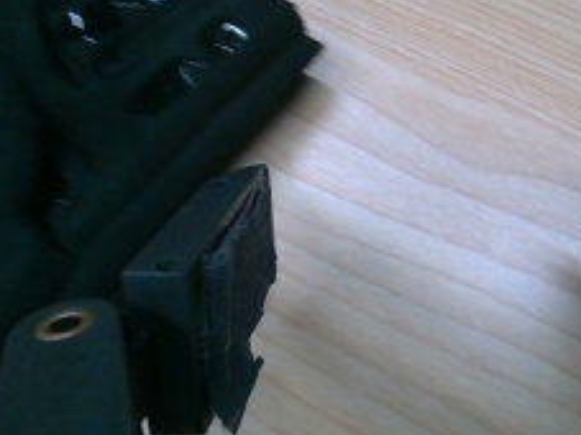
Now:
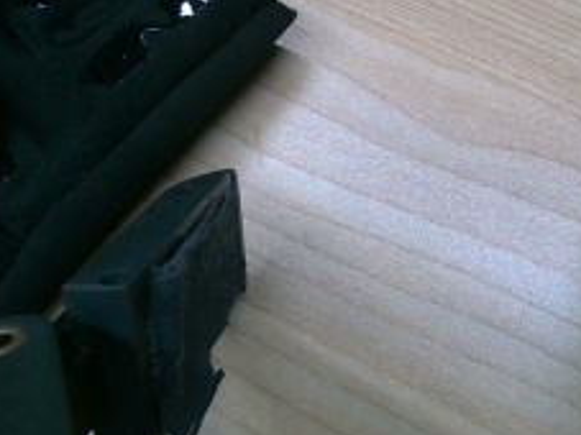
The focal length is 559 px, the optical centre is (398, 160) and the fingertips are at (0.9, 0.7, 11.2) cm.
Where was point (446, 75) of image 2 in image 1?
[462, 103]
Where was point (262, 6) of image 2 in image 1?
[291, 39]
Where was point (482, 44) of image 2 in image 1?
[496, 74]
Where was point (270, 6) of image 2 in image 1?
[298, 39]
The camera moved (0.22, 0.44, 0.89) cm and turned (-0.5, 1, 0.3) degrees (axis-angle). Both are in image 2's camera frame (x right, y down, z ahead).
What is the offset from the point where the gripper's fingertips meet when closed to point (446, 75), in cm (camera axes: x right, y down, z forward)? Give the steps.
Same point in image 1: (462, 103)
Lens distortion: small
Corrected for the turn = (462, 103) rotated by (0.5, -1, -0.3) degrees = (452, 98)
Parallax in y = 98 - 75 = 23 px
Pixels from centre = 98 - 160 = -62 px
Depth = (focal length × move down - pixels from centre × move ahead) / parallax = (559 × 0.44 - (-62) × 0.89) / 23 = (245.96 - (-55.18)) / 23 = 301.14 / 23 = 13.1 cm
Right of the camera = (x - centre x) × depth / focal length = (446 - 398) × 13.1 / 559 = 1.1 cm
Down from the camera = (y - centre y) × depth / focal length = (75 - 160) × 13.1 / 559 = -2.0 cm
Offset = (right, down, depth) - fingertips = (1.1, -2.0, 13.1) - (0.9, 0.7, 11.2) = (0.2, -2.7, 1.9) cm
If I closed now, would that point be between the fingertips? no
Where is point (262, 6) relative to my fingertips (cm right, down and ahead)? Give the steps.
Same point in image 1: (291, 39)
Lens distortion: small
Corrected for the turn = (291, 39) rotated by (0.5, -1, -0.3) degrees = (280, 34)
Parallax in y = 34 - 6 = 28 px
Pixels from centre = 34 - 160 = -126 px
Depth = (focal length × move down - pixels from centre × move ahead) / parallax = (559 × 0.44 - (-126) × 0.89) / 28 = (245.96 - (-112.14)) / 28 = 358.1 / 28 = 12.8 cm
Right of the camera = (x - centre x) × depth / focal length = (262 - 398) × 12.8 / 559 = -3.1 cm
Down from the camera = (y - centre y) × depth / focal length = (6 - 160) × 12.8 / 559 = -3.5 cm
Offset = (right, down, depth) - fingertips = (-3.1, -3.5, 12.8) - (0.9, 0.7, 11.2) = (-4.0, -4.2, 1.6) cm
If I closed now, would that point be between the fingertips? no
